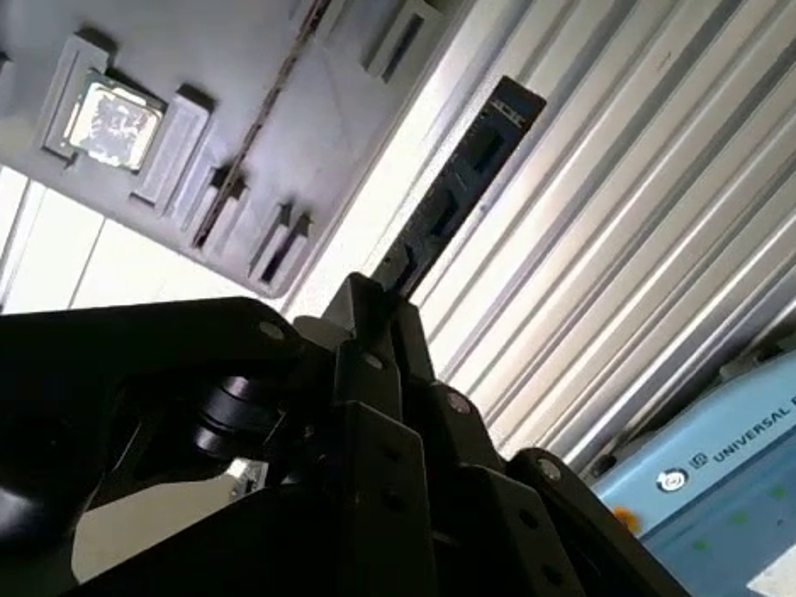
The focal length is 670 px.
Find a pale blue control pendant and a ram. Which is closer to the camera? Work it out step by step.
Pale blue control pendant: at (793, 501), depth ≈ 38.9 cm
Ram: at (462, 192), depth ≈ 14.0 cm
Comparison: 14.0 < 38.9
Closer to the camera: ram
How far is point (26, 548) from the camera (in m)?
0.069
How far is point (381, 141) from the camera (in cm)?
31.5
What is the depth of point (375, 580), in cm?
6.8
